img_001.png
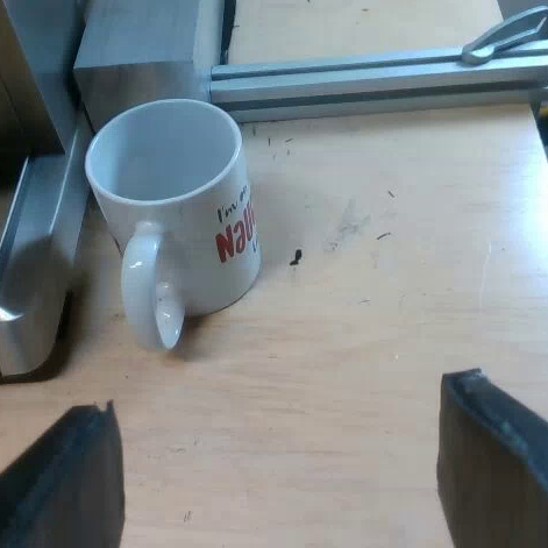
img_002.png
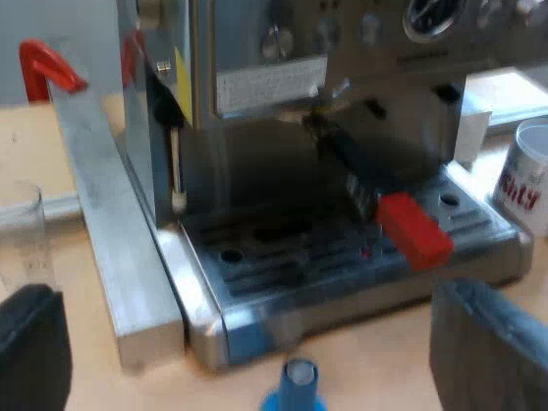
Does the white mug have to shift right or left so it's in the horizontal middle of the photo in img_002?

Left

